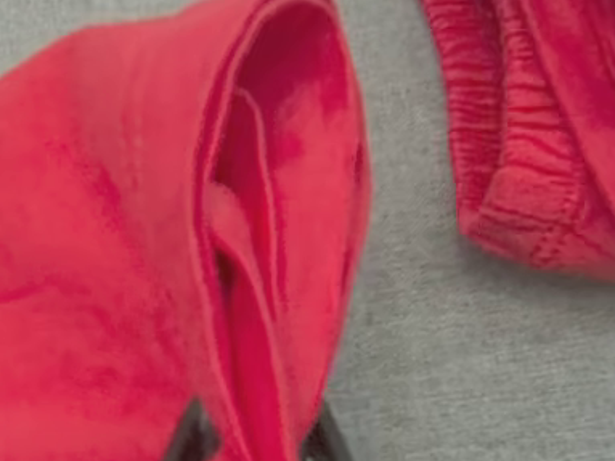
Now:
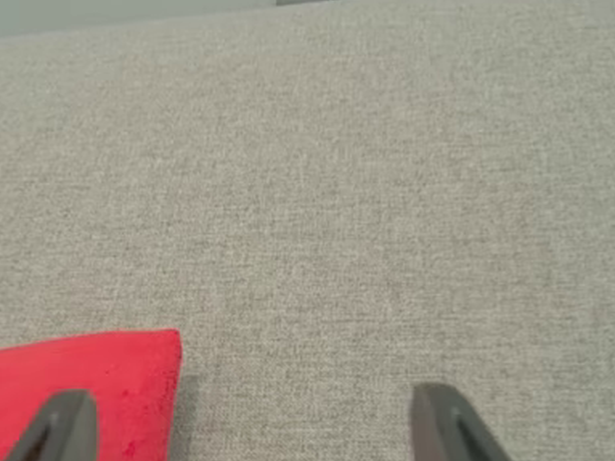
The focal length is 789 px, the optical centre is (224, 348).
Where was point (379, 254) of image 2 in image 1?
out of view
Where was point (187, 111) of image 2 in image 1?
out of view
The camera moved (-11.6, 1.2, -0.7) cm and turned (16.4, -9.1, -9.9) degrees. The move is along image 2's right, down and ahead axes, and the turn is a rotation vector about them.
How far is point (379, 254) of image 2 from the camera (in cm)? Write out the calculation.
Same point in image 1: out of view, so can't triangulate
Depth ≈ 24.6 cm
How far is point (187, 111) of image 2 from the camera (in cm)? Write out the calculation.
Same point in image 1: out of view, so can't triangulate
Depth ≈ 31.7 cm
